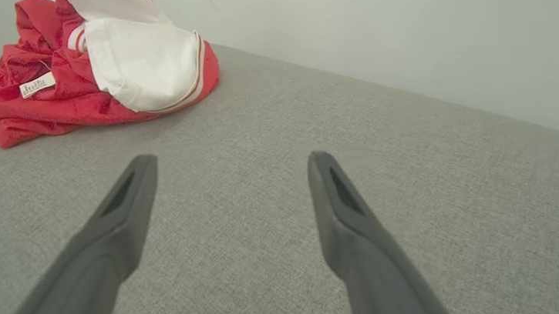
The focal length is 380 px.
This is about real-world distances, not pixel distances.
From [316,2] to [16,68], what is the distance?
43.1 centimetres

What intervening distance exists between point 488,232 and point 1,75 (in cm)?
44.8

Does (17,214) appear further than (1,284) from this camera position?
Yes

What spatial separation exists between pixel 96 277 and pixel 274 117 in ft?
0.919

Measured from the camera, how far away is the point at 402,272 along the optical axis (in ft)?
0.238

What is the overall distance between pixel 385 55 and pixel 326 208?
1.724 feet

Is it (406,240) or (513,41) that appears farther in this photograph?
(513,41)

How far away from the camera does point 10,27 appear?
0.908 meters

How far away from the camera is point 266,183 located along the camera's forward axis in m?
0.267

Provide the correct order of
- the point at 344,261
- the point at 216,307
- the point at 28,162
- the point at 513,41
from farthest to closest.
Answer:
the point at 513,41
the point at 28,162
the point at 216,307
the point at 344,261

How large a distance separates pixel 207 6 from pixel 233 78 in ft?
1.235

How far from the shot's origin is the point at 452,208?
0.244 metres

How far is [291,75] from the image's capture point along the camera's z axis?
0.438 metres

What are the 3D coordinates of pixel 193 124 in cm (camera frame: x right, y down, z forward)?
(-7.8, -3.1, 33.6)

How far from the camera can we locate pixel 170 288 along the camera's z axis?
8.09 inches

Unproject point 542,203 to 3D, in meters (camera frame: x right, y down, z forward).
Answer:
(0.166, 0.029, 0.250)

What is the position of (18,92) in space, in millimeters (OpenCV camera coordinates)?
(-253, -63, 343)

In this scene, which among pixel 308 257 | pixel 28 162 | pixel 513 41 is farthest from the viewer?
pixel 513 41

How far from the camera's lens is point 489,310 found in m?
0.189

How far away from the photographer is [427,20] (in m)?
0.514

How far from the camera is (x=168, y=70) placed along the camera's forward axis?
350 millimetres

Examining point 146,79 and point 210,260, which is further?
point 146,79

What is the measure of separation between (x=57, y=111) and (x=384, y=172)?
0.278 m
